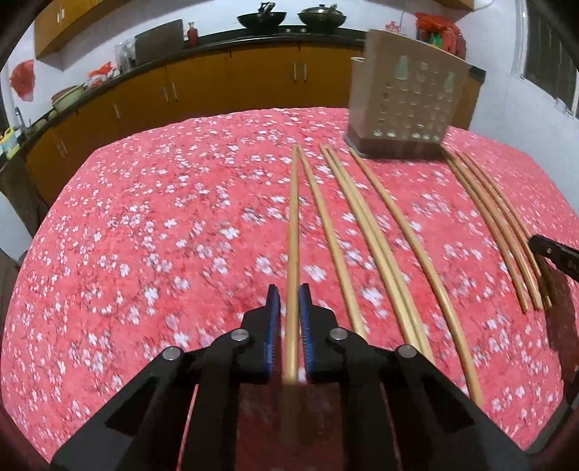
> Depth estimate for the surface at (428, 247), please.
15 cm
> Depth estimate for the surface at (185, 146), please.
25 cm
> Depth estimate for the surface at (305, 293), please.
11 cm
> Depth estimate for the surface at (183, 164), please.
23 cm
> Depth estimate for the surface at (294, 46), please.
90 cm
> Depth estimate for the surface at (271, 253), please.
15 cm
